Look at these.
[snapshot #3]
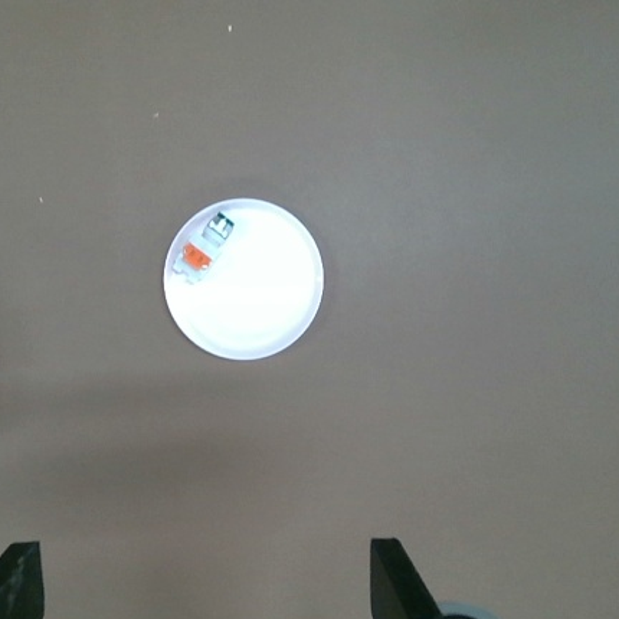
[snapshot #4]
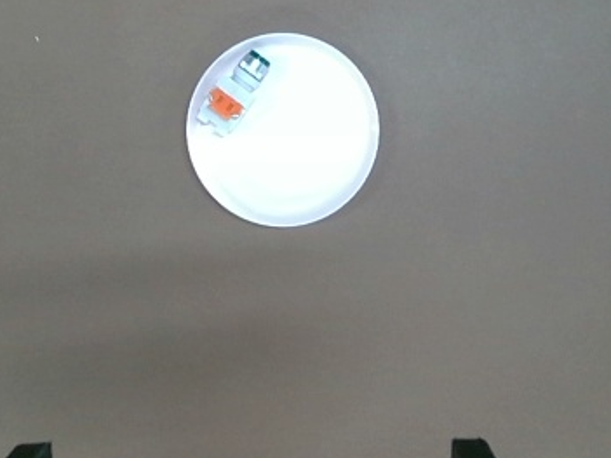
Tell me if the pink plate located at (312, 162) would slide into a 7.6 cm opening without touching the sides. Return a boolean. False
